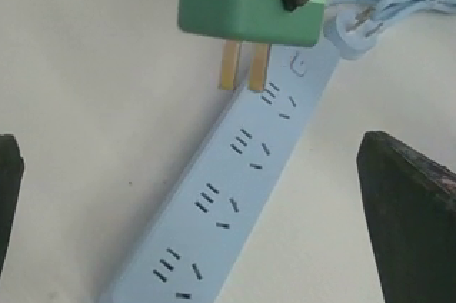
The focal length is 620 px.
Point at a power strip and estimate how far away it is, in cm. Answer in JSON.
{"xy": [159, 296], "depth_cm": 27.4}
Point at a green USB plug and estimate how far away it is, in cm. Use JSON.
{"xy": [230, 9], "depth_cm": 16.4}
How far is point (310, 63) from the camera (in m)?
0.395
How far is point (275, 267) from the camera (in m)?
0.342
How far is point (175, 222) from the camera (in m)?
0.296
